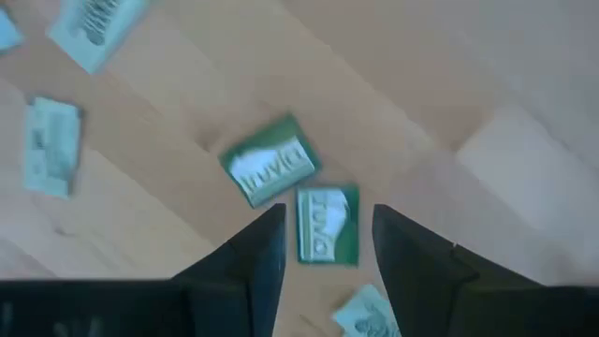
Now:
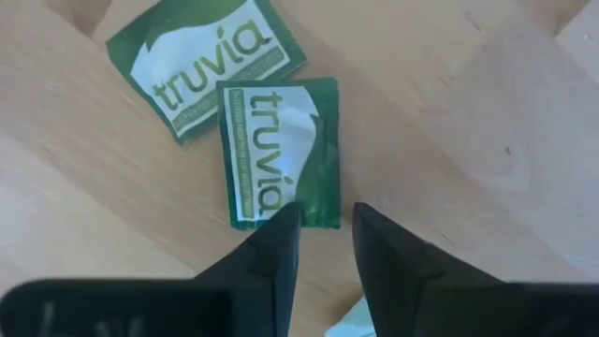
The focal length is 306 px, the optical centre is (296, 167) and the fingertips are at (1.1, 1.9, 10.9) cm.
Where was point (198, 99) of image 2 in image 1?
[265, 186]
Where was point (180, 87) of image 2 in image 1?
[256, 179]
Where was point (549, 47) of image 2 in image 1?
[452, 161]
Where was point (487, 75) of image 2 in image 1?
[419, 175]
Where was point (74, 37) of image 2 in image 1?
[200, 152]
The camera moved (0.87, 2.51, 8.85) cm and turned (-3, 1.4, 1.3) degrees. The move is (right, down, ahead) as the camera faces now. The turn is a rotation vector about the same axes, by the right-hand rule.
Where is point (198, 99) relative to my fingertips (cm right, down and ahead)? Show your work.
In image 1: (265, 186)
Lens distortion: small
Without the rotation = (265, 186) rotated by (3, -1.4, -1.3) degrees = (258, 171)
Parallax in y = 171 − 99 = 72 px
Pixels from centre = 171 − 167 = 4 px
Depth = (focal length × move down − pixels from centre × move ahead) ÷ parallax = (306 × 2.51 − 4 × 8.85) ÷ 72 = (768.06 − 35.4) ÷ 72 = 732.66 ÷ 72 = 10.2 cm
Right of the camera = (x − centre x) × depth ÷ focal length = (198 − 296) × 10.2 ÷ 306 = -3.3 cm
Down from the camera = (y − centre y) × depth ÷ focal length = (99 − 167) × 10.2 ÷ 306 = -2.3 cm
From the fingertips = (right, down, depth) − fingertips = (-3.3, -2.3, 10.2) − (1.1, 1.9, 10.9) = (-4.4, -4.2, -0.7) cm
Would the fingertips close on that exact spot? no
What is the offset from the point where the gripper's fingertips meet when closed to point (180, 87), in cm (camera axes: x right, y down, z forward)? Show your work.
In image 1: (256, 179)
Lens distortion: small
Without the rotation = (256, 179) rotated by (3, -1.4, -1.3) degrees = (249, 164)
Parallax in y = 164 − 87 = 77 px
Pixels from centre = 164 − 167 = -3 px
Depth = (focal length × move down − pixels from centre × move ahead) ÷ parallax = (306 × 2.51 − (-3) × 8.85) ÷ 77 = (768.06 − (-26.55)) ÷ 77 = 794.61 ÷ 77 = 10.3 cm
Right of the camera = (x − centre x) × depth ÷ focal length = (180 − 296) × 10.3 ÷ 306 = -3.9 cm
Down from the camera = (y − centre y) × depth ÷ focal length = (87 − 167) × 10.3 ÷ 306 = -2.7 cm
From the fingertips = (right, down, depth) − fingertips = (-3.9, -2.7, 10.3) − (1.1, 1.9, 10.9) = (-5.0, -4.6, -0.6) cm
Would the fingertips close on that exact spot? no
